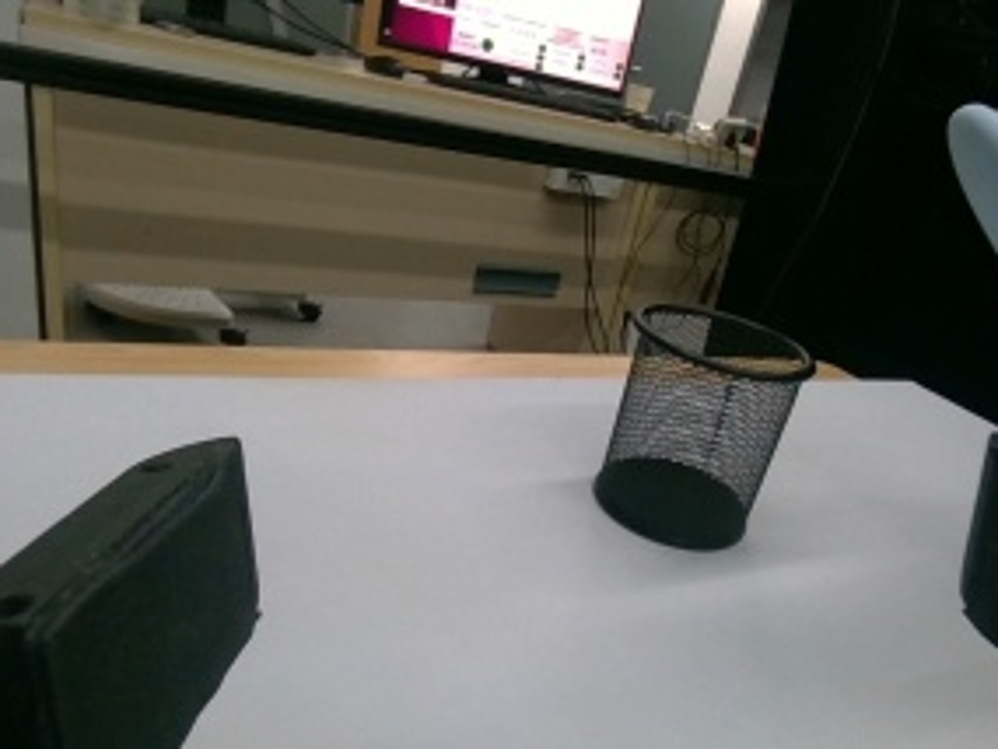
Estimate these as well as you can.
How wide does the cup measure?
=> 76 mm
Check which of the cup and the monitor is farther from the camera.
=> The monitor
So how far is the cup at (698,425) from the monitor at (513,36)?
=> 1656 mm
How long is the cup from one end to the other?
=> 128 mm
